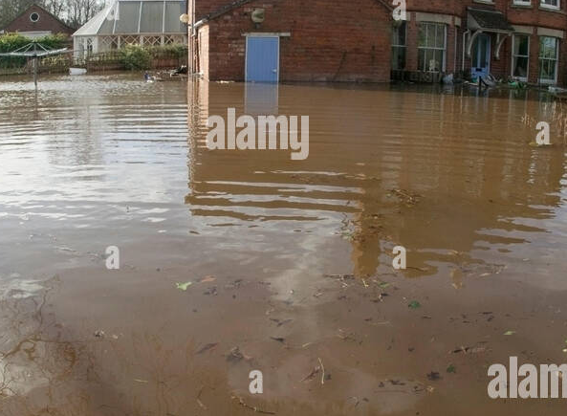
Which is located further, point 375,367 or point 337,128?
point 337,128

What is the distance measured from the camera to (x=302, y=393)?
3.90m

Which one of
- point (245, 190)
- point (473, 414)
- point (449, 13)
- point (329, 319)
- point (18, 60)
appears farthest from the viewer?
point (18, 60)

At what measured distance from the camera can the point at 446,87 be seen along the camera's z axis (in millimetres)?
25805

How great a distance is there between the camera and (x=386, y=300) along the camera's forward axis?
16.7 ft

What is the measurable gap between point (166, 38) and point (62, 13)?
38709 mm

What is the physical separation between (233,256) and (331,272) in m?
0.88

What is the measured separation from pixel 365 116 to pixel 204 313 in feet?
38.1

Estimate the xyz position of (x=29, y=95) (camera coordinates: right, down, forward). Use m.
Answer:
(-8.78, -3.90, 23.07)

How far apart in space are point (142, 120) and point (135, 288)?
10.4 metres

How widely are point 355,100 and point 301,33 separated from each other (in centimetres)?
688

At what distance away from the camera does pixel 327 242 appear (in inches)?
252

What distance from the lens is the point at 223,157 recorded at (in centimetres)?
1038

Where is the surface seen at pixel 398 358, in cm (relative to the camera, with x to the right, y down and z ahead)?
(70, 92, 428)

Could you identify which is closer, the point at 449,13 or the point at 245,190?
the point at 245,190

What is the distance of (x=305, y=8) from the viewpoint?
986 inches

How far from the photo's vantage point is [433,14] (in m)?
27.6

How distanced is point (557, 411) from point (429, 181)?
18.0 ft

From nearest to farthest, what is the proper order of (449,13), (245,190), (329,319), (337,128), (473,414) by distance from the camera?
1. (473,414)
2. (329,319)
3. (245,190)
4. (337,128)
5. (449,13)

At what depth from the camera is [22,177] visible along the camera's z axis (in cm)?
905

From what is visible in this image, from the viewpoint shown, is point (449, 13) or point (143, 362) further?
point (449, 13)

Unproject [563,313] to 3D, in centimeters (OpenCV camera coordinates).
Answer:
(200, 75, 501)

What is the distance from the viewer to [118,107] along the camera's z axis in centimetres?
1799
